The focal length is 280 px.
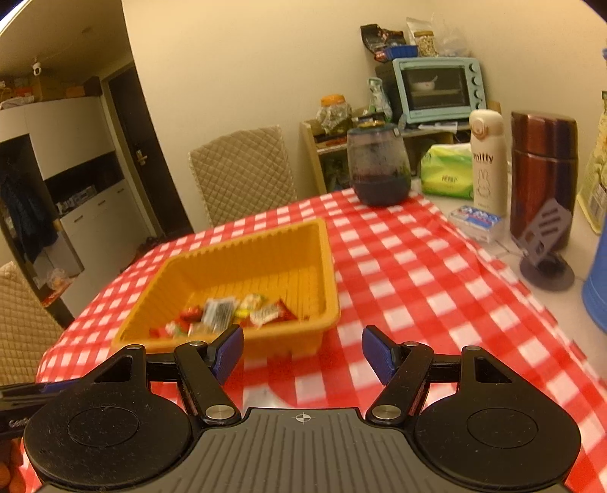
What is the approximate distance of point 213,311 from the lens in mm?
353

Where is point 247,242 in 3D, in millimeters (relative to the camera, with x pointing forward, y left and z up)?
(416, 82, 28)

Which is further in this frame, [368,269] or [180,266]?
[180,266]

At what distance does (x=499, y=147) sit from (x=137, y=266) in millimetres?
819

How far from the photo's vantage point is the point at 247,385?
271 mm

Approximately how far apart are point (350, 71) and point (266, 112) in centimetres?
47.6

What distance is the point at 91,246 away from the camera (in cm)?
198.7

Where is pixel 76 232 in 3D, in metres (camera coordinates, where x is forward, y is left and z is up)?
(1.812, 1.912, 0.247)

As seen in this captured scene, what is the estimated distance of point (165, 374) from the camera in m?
0.08

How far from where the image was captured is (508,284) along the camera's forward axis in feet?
0.91

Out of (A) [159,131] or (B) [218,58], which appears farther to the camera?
(A) [159,131]

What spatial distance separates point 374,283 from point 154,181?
3.24 metres

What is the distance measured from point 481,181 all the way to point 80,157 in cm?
294.2

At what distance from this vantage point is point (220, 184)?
3.885 feet

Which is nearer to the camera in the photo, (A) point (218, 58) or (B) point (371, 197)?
(B) point (371, 197)

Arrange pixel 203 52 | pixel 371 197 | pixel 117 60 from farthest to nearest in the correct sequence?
1. pixel 117 60
2. pixel 203 52
3. pixel 371 197

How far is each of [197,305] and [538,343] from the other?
45.7 cm

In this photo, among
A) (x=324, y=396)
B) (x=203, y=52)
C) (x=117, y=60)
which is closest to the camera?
(x=324, y=396)

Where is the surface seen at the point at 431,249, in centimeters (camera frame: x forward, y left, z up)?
(37.8, -18.5, 1.8)

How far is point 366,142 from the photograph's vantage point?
49.5 cm

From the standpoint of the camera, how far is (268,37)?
106.4 cm

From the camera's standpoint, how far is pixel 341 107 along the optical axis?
43.81 inches

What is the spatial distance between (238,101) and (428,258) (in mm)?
1257
